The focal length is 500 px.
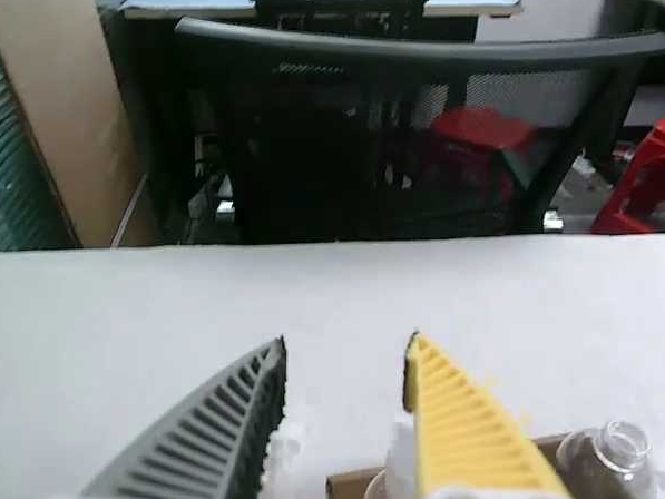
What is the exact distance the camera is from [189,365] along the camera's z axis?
39.8 centimetres

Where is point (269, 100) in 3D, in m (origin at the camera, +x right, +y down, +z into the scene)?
(-0.071, -0.166, 0.560)

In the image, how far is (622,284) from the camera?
0.475 metres

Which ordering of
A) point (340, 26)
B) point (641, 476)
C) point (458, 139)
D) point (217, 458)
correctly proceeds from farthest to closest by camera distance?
point (340, 26)
point (458, 139)
point (641, 476)
point (217, 458)

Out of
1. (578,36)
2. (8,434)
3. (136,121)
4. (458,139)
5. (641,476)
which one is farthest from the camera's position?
(578,36)

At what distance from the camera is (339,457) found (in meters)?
0.338

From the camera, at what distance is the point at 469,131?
1.978ft

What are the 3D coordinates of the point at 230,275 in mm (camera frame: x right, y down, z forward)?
(-100, 25, 487)

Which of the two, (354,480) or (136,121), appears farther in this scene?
(136,121)

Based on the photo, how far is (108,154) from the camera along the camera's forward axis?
139.4 cm

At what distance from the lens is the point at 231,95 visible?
21.89 inches

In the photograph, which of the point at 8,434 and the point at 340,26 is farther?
the point at 340,26

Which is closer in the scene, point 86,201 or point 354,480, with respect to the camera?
point 354,480

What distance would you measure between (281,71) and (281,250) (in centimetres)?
18.3

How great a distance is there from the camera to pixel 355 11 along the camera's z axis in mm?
1111

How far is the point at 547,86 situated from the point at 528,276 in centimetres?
21.1

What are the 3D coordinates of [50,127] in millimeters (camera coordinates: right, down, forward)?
(-615, -266, 1092)

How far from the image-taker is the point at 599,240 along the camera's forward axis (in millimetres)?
527

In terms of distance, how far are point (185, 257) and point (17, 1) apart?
0.848 metres

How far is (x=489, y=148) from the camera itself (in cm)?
63.1

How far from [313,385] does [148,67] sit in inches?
66.54

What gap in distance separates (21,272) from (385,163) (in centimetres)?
42.5

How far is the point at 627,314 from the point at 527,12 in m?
1.975
